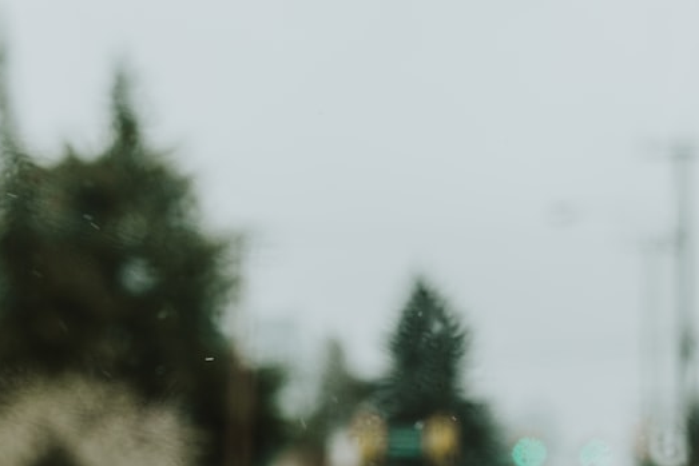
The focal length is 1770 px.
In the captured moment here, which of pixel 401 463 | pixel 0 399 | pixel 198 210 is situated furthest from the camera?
pixel 401 463

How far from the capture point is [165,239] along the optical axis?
50.5 m

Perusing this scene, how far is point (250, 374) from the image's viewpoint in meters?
52.1

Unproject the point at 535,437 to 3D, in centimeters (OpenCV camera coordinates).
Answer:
(461, 508, 4363)

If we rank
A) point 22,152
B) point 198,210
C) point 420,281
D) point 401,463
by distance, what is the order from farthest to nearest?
point 401,463 > point 198,210 > point 22,152 > point 420,281

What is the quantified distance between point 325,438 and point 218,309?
12.2 metres

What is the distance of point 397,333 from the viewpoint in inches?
769

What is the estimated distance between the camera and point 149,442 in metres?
45.6

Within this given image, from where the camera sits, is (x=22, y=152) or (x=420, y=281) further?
(x=22, y=152)

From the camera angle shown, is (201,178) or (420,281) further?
(201,178)

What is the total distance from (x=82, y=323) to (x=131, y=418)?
4.41m

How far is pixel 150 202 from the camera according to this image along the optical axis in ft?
168

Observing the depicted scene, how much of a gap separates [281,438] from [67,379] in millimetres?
10877

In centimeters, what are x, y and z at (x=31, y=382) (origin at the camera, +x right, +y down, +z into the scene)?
(-811, 383, 4542)

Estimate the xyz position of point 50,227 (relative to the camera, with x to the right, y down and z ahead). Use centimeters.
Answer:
(-742, -13, 4424)

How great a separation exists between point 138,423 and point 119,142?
1014cm

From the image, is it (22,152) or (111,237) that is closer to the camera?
(22,152)

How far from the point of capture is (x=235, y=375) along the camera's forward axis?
153ft

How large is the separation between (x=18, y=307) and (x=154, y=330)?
383 cm

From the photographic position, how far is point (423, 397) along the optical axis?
84.5ft

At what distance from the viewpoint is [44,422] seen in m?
42.8

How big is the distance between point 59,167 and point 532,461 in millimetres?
14655

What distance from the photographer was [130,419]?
1790 inches
